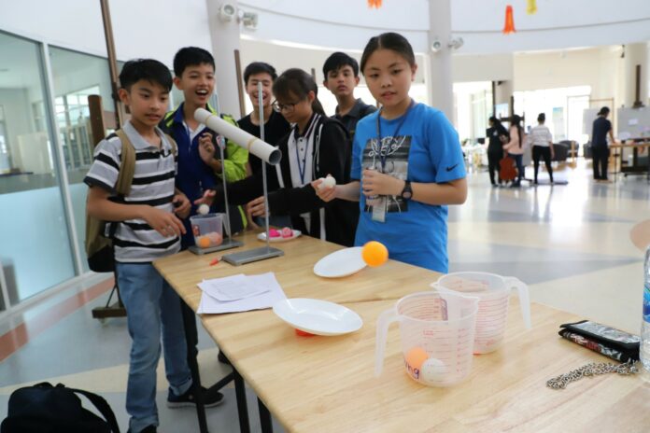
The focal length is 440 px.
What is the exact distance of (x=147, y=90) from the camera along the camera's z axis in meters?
1.53

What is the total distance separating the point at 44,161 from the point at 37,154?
0.09 meters

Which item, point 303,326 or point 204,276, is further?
point 204,276

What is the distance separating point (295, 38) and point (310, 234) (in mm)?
5904

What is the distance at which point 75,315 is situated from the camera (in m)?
3.17

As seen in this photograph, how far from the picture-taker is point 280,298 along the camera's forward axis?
1.12 metres

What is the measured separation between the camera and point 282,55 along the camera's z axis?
936 cm

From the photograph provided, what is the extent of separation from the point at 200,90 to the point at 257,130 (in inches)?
22.7

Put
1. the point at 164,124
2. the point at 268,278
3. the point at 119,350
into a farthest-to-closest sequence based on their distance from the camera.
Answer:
the point at 119,350 → the point at 164,124 → the point at 268,278

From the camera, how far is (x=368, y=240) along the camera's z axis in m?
1.54

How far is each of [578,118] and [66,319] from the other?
51.9ft

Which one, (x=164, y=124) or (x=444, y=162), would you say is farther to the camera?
(x=164, y=124)

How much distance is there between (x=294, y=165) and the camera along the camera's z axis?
6.15ft

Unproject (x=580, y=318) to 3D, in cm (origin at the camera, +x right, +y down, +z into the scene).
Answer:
(51, 21, 88)

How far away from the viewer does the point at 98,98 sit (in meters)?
2.78

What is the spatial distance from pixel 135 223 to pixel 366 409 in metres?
1.21

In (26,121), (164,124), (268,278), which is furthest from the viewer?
(26,121)

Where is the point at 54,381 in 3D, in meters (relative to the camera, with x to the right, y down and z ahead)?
(-1.37, 0.84, 2.24)

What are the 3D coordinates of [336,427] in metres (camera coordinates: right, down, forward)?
(0.02, 0.30, 0.62)

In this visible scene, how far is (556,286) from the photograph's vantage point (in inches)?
122

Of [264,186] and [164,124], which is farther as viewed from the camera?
[164,124]

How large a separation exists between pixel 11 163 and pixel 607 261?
15.7ft

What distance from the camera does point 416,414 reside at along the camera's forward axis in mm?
635
